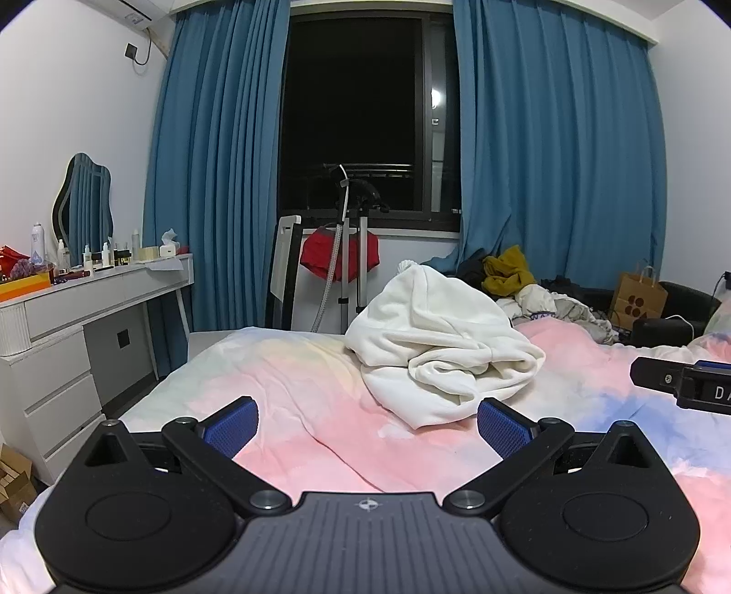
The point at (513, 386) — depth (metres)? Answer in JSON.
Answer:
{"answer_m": 0.53}
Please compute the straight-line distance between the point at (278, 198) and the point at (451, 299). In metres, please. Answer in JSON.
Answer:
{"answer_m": 1.52}
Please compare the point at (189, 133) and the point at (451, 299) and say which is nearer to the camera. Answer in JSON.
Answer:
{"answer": "point at (451, 299)"}
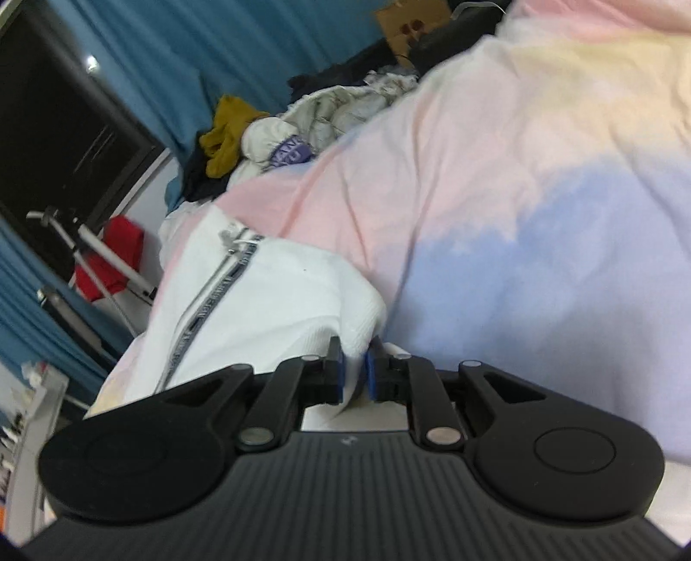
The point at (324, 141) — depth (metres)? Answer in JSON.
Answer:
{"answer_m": 0.82}
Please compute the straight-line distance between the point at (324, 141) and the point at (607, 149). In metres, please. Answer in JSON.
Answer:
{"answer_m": 0.75}
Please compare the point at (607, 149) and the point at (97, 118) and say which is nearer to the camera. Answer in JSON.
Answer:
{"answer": "point at (607, 149)"}
